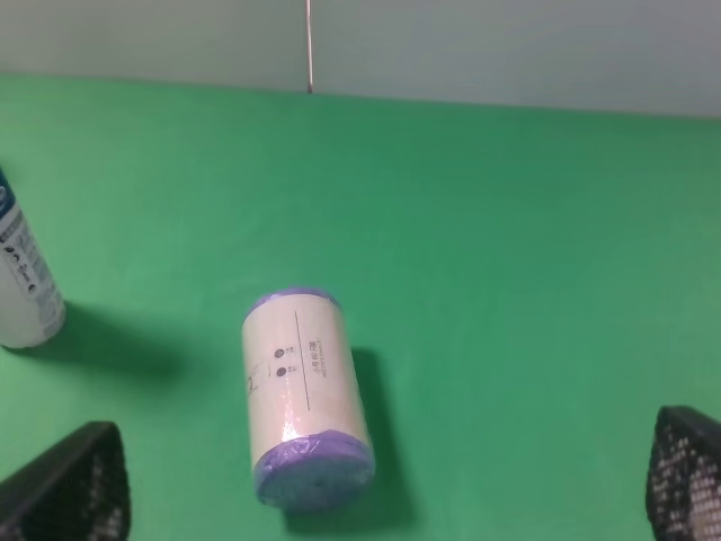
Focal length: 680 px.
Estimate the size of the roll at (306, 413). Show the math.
True span ~ 12.5 cm
Edges: (292, 288), (318, 510)
Apparent span = sqrt((318 - 292)**2 + (510 - 288)**2) = 224 px
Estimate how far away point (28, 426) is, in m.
0.403
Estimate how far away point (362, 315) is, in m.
0.476
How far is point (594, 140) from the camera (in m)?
0.646
